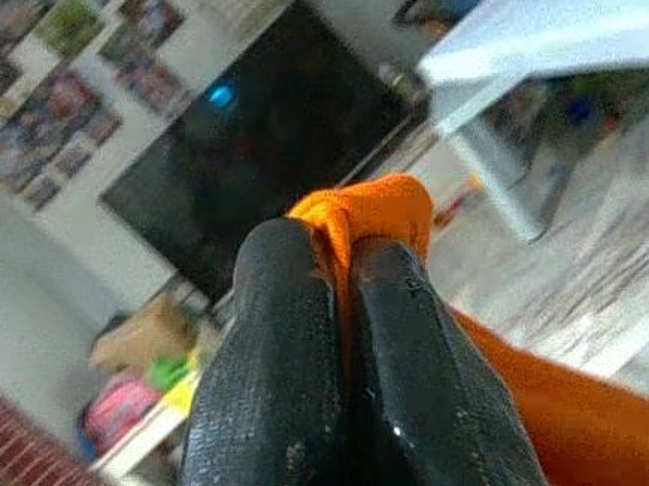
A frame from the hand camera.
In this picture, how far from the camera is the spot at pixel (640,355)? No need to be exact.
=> roughly 46 inches
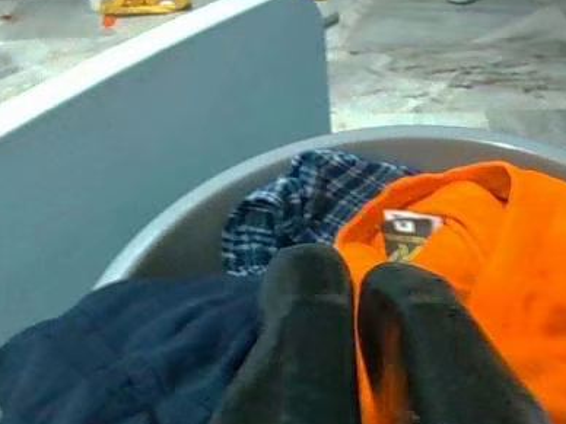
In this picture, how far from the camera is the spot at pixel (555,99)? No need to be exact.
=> roughly 50 inches
